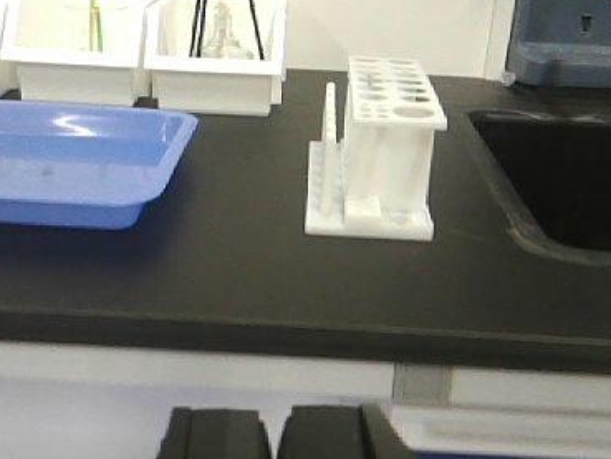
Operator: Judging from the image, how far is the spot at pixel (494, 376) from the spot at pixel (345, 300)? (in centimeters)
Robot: Somewhere around 10.8 cm.
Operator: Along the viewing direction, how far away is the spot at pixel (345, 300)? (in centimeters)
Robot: Roughly 54.2 cm.
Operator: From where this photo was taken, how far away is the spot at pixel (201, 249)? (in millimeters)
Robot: It's 602 mm away.
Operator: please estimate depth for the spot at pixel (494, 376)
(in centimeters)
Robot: It's about 53.9 cm away.
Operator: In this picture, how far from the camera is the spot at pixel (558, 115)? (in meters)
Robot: About 1.014 m.
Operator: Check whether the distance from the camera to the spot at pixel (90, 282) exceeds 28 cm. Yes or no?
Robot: yes
